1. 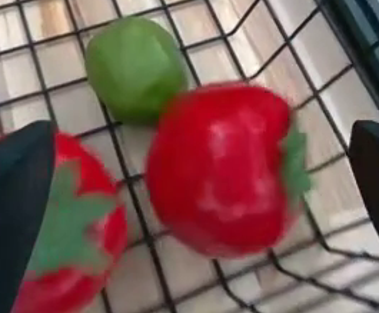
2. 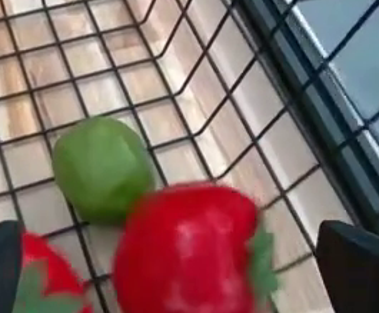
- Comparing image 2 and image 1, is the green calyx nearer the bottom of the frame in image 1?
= no
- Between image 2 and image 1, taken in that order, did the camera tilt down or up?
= down
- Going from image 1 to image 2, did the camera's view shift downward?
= no
